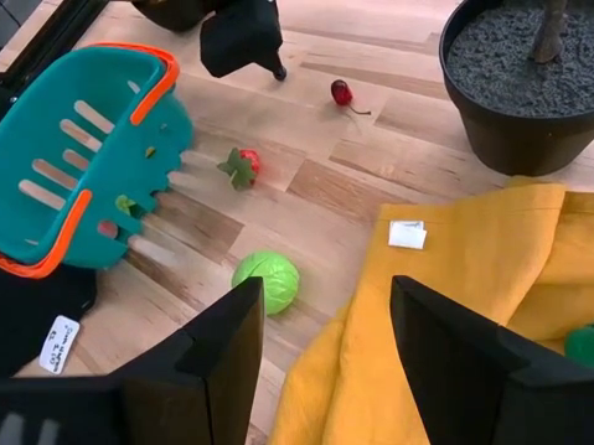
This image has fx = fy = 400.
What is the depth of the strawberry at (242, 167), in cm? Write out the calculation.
Real size ≈ 3.4 cm
Endpoints: (231, 151), (253, 181)
Apparent size = √((253 − 231)² + (181 − 151)²) = 37 px
Depth = focal length × real size / apparent size = 400 × 3.4 / 37 = 36.8 cm
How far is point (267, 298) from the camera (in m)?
0.300
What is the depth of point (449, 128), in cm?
34.2
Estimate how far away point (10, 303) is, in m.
0.416
